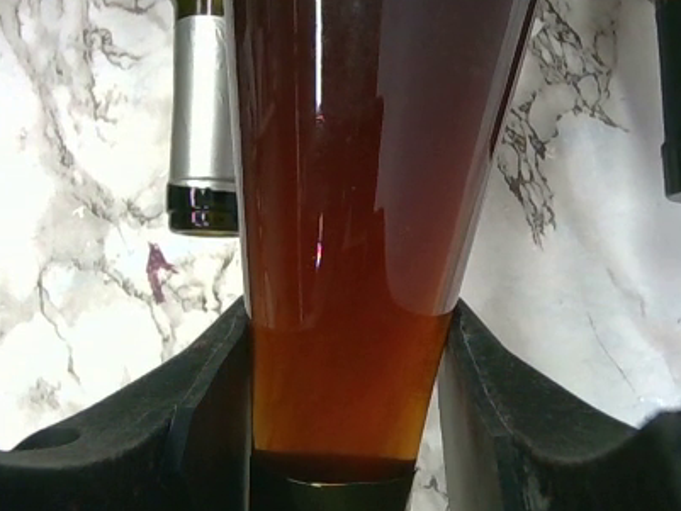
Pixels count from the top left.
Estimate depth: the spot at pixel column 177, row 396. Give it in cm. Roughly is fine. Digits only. 9
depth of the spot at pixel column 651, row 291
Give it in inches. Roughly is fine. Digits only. 10
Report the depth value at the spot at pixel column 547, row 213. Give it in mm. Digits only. 268
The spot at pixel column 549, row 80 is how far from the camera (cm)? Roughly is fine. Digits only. 27
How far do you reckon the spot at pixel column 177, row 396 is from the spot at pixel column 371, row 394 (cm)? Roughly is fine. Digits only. 4
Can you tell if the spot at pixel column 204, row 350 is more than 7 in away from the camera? no
